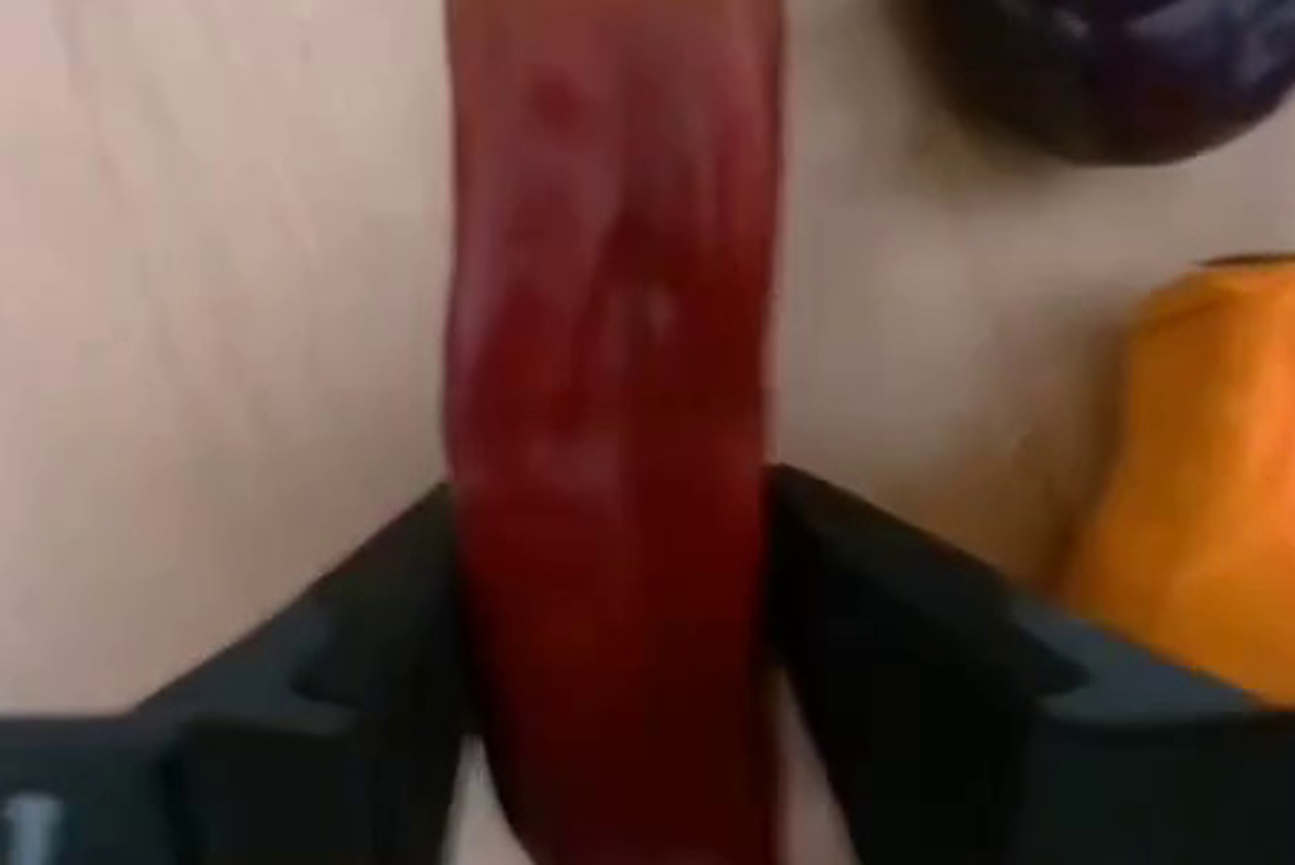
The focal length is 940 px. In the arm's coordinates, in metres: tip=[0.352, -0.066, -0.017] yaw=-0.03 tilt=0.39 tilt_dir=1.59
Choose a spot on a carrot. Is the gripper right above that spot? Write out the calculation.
Carrot: at (1258, 470)
Where the gripper would land: (634, 513)
Error right in the picture ≈ 0.050 m
Error up in the picture ≈ 0.008 m
Picture right, in the arm's axes = (cos(yaw), sin(yaw)) = (cos(-0.03), sin(-0.03)) = (1.000, -0.030)
Picture up, in the arm's axes = (-sin(yaw), cos(yaw)) = (0.030, 1.000)
Move = error right · picture right + error up · picture up = 0.050 · (1.000, -0.030) + 0.008 · (0.030, 1.000) = (0.050, 0.007) m
New position = tip + move = (0.352, -0.066) + (0.050, 0.007) = (0.402, -0.059) m
Length of the move = √(0.050² + 0.007²) = 0.050 m
Lined up (within 0.02 m)? 0.050 ≥ 0.02, so no
